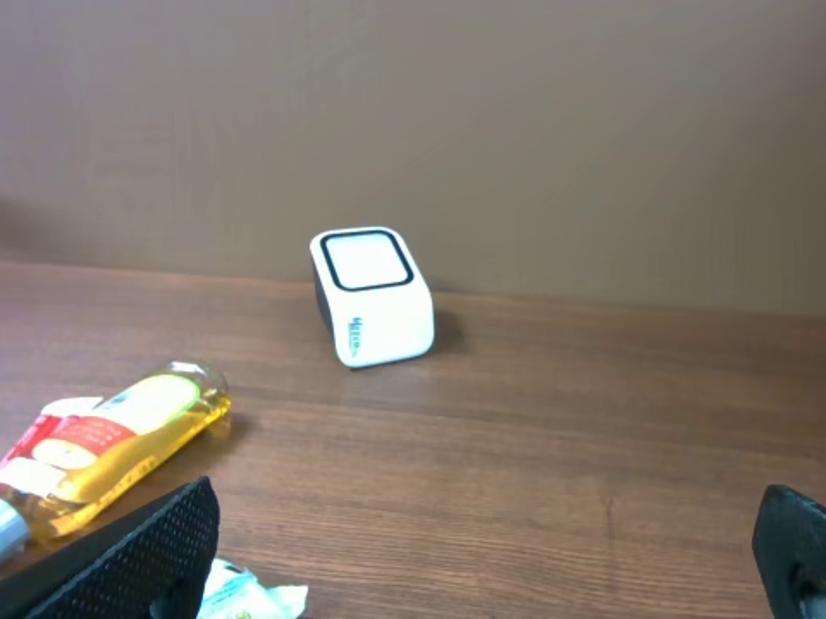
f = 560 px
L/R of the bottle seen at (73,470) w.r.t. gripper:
Left.
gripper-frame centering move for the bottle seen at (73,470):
Left 22.5 cm, down 13.3 cm.
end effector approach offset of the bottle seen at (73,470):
16.2 cm.
